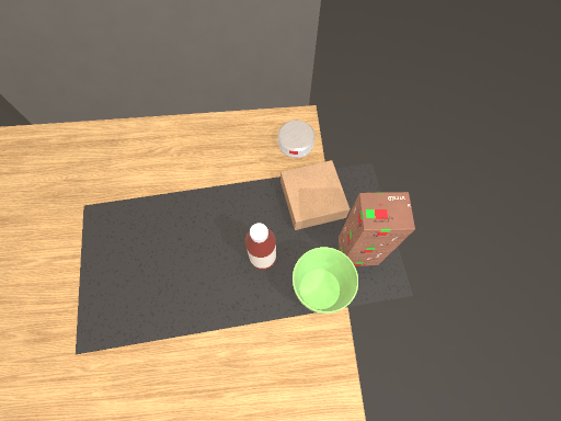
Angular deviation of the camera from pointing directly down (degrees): 23
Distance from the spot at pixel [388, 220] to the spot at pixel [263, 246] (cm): 20.8
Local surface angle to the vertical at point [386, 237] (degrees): 0
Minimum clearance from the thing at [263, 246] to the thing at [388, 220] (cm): 13.1
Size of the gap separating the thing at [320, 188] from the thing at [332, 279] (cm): 7.9
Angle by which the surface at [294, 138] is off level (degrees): 0
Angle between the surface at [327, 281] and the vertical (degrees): 90
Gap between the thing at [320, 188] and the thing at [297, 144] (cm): 4.9
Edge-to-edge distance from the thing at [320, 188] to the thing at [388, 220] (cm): 3.8
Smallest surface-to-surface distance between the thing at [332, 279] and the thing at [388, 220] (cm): 0.8
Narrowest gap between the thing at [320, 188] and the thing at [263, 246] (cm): 6.1
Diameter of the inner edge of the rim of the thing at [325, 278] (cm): 10.9
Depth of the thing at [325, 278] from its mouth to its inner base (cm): 9.2
